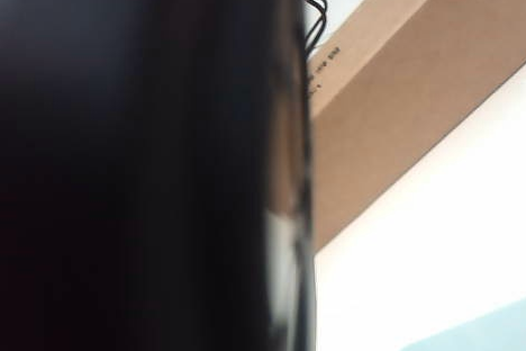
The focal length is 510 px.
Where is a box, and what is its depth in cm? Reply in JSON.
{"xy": [428, 46], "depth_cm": 25.1}
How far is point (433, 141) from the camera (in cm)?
28.4
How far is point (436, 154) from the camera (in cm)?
28.2
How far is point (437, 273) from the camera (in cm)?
23.4
